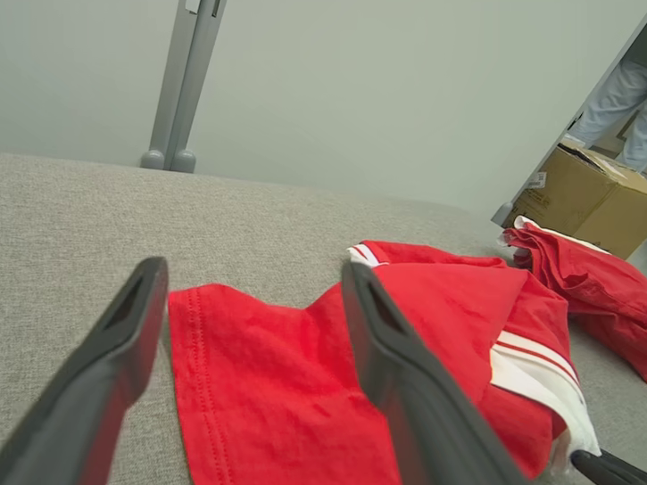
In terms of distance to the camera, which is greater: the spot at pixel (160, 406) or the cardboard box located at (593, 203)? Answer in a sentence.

Of the spot at pixel (160, 406) and the cardboard box located at (593, 203), the one with the larger depth is the cardboard box located at (593, 203).

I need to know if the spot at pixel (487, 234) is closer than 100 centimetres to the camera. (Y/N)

Y

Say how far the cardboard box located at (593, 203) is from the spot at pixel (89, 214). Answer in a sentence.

Measured point to point, the cardboard box located at (593, 203) and the spot at pixel (89, 214) are 116.3 centimetres apart.

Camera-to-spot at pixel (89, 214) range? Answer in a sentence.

The spot at pixel (89, 214) lies at roughly 28.6 centimetres from the camera.

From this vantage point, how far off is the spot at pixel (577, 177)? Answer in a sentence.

The spot at pixel (577, 177) has a depth from the camera of 118.8 centimetres.

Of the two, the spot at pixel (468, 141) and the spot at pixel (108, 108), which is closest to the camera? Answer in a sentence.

Comparing how far the spot at pixel (468, 141) and the spot at pixel (108, 108) are from the camera, the nearer is the spot at pixel (108, 108).

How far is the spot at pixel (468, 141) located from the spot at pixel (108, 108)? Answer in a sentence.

The distance separating the spot at pixel (468, 141) and the spot at pixel (108, 108) is roughly 77.6 centimetres.

